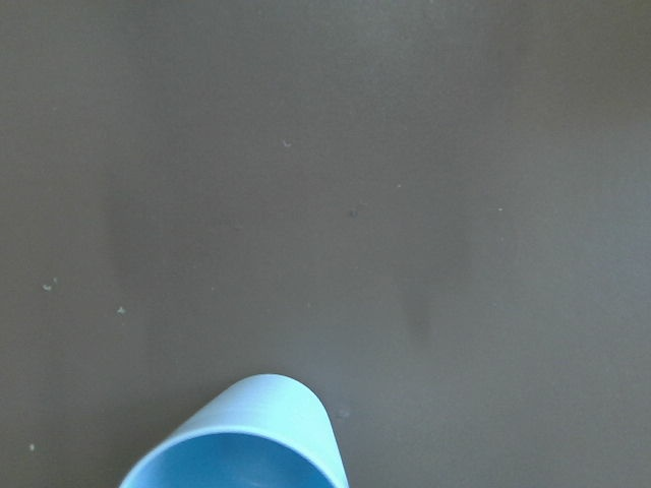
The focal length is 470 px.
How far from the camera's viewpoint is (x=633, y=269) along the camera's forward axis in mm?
215

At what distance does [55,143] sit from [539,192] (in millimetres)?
224

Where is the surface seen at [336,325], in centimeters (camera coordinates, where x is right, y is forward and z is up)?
(0.4, 21.8, -3.9)

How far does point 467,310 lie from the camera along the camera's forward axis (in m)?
0.217

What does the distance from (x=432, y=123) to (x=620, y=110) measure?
3.35 inches

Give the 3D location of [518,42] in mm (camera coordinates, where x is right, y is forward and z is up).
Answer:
(87, 212, 91)

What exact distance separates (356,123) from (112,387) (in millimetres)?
168

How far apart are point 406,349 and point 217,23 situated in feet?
0.567

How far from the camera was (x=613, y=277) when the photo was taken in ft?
0.705

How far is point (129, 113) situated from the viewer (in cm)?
21.7

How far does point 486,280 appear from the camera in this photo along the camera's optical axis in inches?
8.51

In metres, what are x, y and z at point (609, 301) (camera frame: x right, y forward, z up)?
(0.130, 0.215, -0.027)

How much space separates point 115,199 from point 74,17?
8.6 cm

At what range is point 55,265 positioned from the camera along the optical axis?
0.220 meters

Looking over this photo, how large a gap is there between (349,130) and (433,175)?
0.044 metres

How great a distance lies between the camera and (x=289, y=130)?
0.708 feet

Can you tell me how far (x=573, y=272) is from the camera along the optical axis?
0.215m

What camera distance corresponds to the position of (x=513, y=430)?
218 mm
